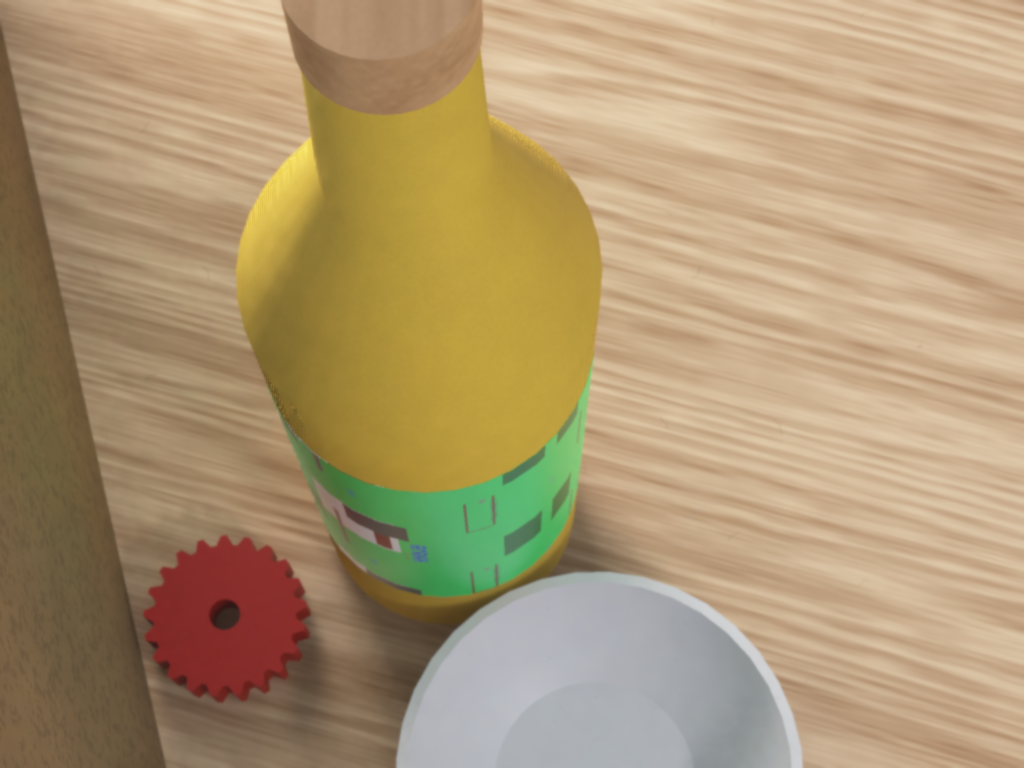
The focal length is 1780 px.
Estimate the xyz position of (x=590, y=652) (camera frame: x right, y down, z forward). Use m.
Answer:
(0.023, 0.079, 0.521)

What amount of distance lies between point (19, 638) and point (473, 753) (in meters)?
0.174

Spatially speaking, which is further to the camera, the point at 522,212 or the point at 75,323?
the point at 75,323

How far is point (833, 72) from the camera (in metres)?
0.592

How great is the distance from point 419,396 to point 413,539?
0.309 ft

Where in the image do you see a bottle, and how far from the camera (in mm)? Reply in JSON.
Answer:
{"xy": [423, 310], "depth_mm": 329}

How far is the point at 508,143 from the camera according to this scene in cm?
33.4

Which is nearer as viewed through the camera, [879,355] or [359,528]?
[359,528]

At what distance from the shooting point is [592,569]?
53.8 centimetres

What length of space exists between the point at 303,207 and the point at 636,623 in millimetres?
225

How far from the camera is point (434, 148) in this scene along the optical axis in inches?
11.29

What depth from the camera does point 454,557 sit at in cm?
45.1

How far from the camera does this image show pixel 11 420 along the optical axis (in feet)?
1.413

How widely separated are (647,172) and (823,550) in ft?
0.446

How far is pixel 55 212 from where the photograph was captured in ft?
1.892

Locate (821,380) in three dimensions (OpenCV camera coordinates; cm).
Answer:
(9.7, -0.1, 55.8)

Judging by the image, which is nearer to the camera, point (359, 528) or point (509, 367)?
point (509, 367)

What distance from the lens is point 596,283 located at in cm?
36.5
